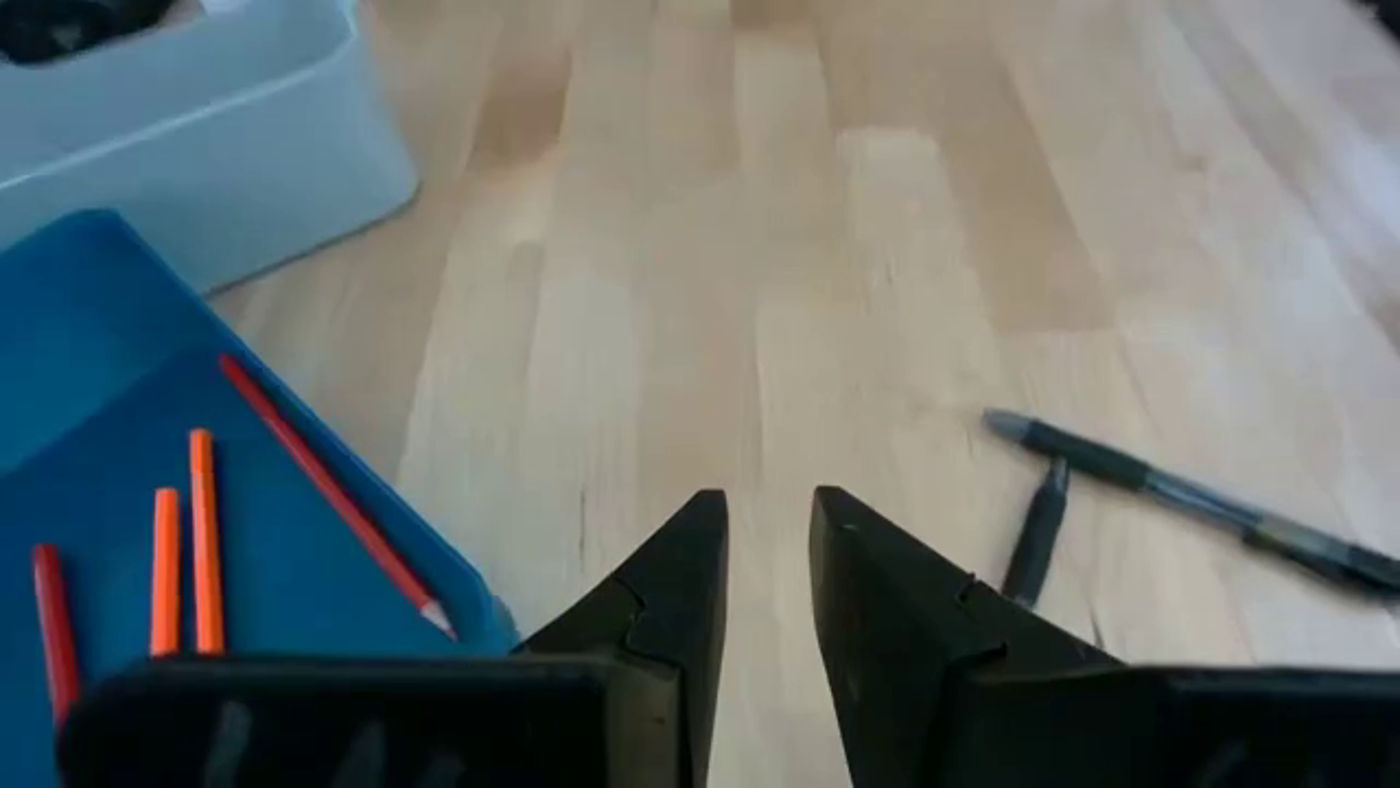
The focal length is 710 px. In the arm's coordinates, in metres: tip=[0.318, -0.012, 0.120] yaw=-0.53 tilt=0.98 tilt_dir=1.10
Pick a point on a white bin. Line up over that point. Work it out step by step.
White bin: at (211, 128)
Where the gripper would land: (778, 712)
Gap right in the image ≈ -0.208 m
Gap up in the image ≈ 0.198 m
Image right, in the arm's axes = (cos(yaw), sin(yaw)) = (cos(-0.53), sin(-0.53)) = (0.863, -0.506)
Image up, in the arm's axes = (-sin(yaw), cos(yaw)) = (0.506, 0.863)
Move = gap right × image right + gap up × image up = -0.208 × (0.863, -0.506) + 0.198 × (0.506, 0.863) = (-0.079, 0.276) m
Goal = tip + move = (0.318, -0.012) + (-0.079, 0.276) = (0.239, 0.264) m
Distance to move = √((-0.079)² + 0.276²) = 0.287 m
Lined up before moving (within 0.02 m)? 0.287 ≥ 0.02, so no
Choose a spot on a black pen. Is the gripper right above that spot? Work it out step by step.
Black pen: at (1359, 568)
Where the gripper would land: (778, 712)
Gap right in the image ≈ 0.180 m
Gap up in the image ≈ 0.036 m
Image right, in the arm's axes = (cos(yaw), sin(yaw)) = (cos(-0.53), sin(-0.53)) = (0.863, -0.506)
Image up, in the arm's axes = (-sin(yaw), cos(yaw)) = (0.506, 0.863)
Move = gap right × image right + gap up × image up = 0.180 × (0.863, -0.506) + 0.036 × (0.506, 0.863) = (0.174, -0.060) m
Goal = tip + move = (0.318, -0.012) + (0.174, -0.060) = (0.492, -0.072) m
Distance to move = √(0.174² + (-0.060)²) = 0.184 m
Lined up (within 0.02 m)? 0.184 ≥ 0.02, so no
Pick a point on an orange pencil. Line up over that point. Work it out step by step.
Orange pencil: at (202, 441)
Where the gripper would land: (778, 712)
Gap right in the image ≈ -0.220 m
Gap up in the image ≈ 0.101 m
Image right, in the arm's axes = (cos(yaw), sin(yaw)) = (cos(-0.53), sin(-0.53)) = (0.863, -0.506)
Image up, in the arm's axes = (-sin(yaw), cos(yaw)) = (0.506, 0.863)
Move = gap right × image right + gap up × image up = -0.220 × (0.863, -0.506) + 0.101 × (0.506, 0.863) = (-0.139, 0.198) m
Goal = tip + move = (0.318, -0.012) + (-0.139, 0.198) = (0.179, 0.186) m
Distance to move = √((-0.139)² + 0.198²) = 0.242 m
Lined up before moving (within 0.02 m)? 0.242 ≥ 0.02, so no
